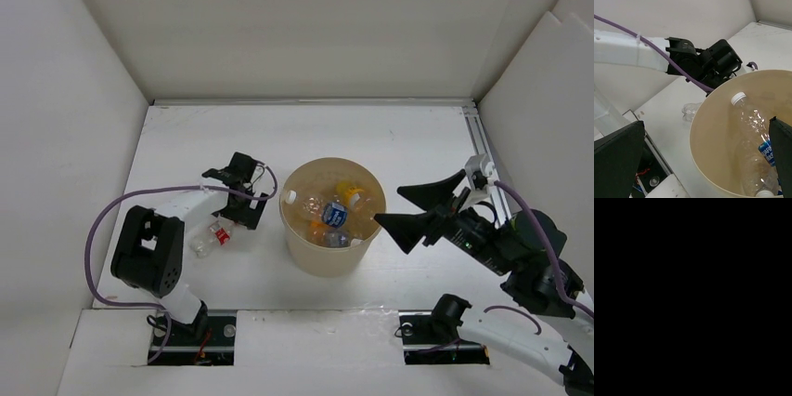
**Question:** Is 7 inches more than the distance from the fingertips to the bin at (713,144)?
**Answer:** no

